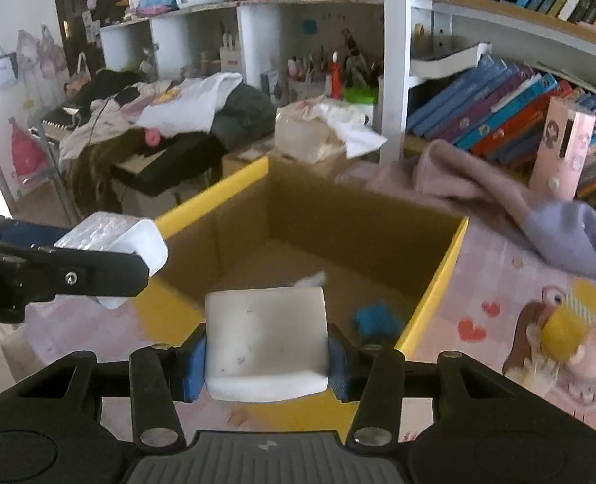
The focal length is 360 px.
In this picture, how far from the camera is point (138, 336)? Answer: 0.350 m
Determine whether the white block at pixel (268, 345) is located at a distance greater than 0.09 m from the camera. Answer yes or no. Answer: yes
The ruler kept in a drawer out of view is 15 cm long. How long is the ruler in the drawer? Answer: The ruler in the drawer is 15 cm long.
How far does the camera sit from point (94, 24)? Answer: 1.506 m
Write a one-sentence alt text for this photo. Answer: A black gripper holds a white block in front of an open box on a table in a cluttered room with shelves and books.
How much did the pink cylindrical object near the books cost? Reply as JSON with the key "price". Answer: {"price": "can't tell from the photo"}
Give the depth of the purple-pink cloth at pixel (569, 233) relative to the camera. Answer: 0.401 m
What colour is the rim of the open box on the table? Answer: Yellow
